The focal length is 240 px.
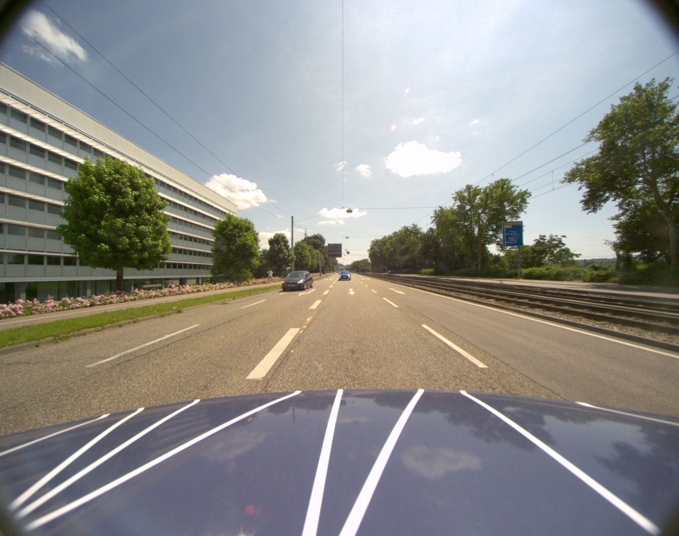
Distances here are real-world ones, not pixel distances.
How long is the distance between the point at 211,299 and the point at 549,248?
48290 millimetres

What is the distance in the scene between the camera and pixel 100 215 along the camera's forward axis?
12.9 meters

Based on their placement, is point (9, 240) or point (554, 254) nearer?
point (9, 240)

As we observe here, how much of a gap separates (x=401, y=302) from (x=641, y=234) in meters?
29.4

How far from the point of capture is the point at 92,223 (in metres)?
12.7

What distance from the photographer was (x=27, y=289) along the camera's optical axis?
95.4 feet

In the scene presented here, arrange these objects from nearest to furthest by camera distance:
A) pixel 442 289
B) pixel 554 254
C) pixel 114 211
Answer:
pixel 114 211 < pixel 442 289 < pixel 554 254

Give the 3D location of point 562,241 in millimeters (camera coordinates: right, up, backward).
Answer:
(34034, 4452, -36581)

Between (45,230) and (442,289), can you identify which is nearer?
(442,289)

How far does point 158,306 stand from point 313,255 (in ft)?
166

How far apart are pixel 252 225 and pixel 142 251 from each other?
1281cm

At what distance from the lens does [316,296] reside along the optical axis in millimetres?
15101

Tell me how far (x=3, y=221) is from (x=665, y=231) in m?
64.6

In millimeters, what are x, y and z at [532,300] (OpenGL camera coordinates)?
(8641, -1342, -10721)

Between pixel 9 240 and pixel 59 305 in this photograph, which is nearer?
pixel 59 305

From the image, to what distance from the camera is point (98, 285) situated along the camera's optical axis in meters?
38.7

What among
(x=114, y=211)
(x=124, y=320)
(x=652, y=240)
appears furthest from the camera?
(x=652, y=240)

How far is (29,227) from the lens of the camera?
1142 inches

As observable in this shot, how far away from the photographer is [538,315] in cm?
806

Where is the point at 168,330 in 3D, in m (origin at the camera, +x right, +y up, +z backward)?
(-5.18, -1.80, -7.17)

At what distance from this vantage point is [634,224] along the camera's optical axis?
841 inches

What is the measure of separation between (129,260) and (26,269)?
3040 cm

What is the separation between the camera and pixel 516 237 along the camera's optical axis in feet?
106
